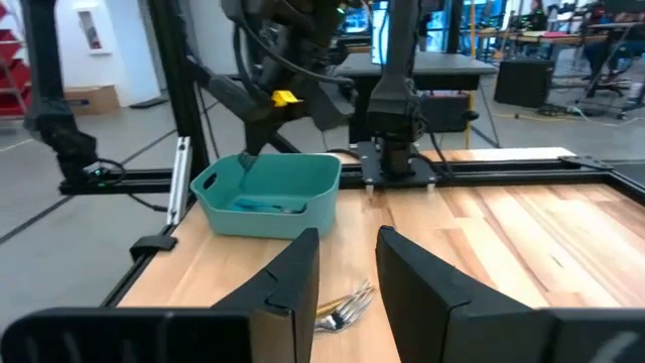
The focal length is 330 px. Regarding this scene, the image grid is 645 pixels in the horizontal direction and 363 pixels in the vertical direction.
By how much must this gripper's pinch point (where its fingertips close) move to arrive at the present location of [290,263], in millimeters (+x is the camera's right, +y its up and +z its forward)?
(-18, 0, -32)

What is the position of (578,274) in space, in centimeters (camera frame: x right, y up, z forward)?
(29.9, -10.5, 37.5)

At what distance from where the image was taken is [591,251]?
41.2cm

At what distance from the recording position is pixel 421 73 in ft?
2.960

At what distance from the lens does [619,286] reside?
357mm

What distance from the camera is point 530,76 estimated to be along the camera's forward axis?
3843mm

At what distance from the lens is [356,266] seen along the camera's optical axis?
1.330ft

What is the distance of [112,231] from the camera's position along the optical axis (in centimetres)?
193.7

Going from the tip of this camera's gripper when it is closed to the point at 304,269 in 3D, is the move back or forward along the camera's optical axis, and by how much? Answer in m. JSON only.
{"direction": "back", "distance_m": 0.035}

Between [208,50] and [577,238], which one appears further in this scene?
[208,50]

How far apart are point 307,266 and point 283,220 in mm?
367

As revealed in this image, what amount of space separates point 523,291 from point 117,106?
17.498 feet

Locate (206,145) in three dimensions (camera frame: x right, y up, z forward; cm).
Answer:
(-20.3, 6.7, 57.9)

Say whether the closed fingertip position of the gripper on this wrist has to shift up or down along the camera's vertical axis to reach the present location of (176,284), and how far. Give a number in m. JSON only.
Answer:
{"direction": "down", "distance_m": 0.102}

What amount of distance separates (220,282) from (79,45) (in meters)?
5.211

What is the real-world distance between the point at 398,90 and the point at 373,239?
240 millimetres

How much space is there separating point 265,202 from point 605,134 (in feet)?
12.268

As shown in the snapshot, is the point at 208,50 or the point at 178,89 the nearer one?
the point at 178,89

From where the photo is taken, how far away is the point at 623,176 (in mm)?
546

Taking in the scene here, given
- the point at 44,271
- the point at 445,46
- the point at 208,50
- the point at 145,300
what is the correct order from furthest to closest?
the point at 208,50
the point at 44,271
the point at 445,46
the point at 145,300

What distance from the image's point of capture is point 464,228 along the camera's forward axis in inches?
18.46

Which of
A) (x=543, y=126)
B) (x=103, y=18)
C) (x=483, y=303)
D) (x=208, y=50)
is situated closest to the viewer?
(x=483, y=303)

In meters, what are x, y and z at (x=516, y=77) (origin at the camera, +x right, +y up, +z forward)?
(2.389, 1.298, 3.959)

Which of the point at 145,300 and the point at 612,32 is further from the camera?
the point at 612,32

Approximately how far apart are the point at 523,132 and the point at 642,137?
0.938m

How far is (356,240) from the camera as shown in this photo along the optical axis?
45.5cm

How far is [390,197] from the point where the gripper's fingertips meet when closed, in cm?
46.5
